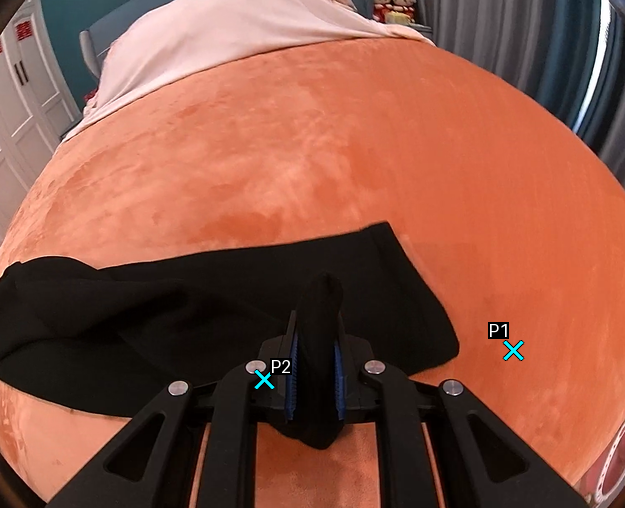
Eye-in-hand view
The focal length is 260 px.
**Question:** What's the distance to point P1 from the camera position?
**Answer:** It's roughly 138 mm from the lens.

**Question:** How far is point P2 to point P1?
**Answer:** Approximately 182 mm.

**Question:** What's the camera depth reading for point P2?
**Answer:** 71 mm or so.

